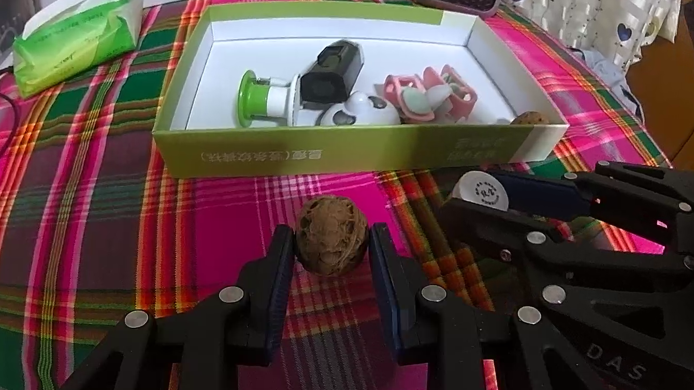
> If this photo were mirrored by mistake, on which side of the brown walnut would the green tissue pack appear, right or left?
right
> If I put my fingers on the right side of the green tissue pack, from the camera's view, are they between the green tissue pack and the brown walnut?
yes
> Using a heat-style depth colormap where near is light and far is dark, would the green tissue pack or the brown walnut be the darker patch? Answer the brown walnut or the green tissue pack.
the green tissue pack
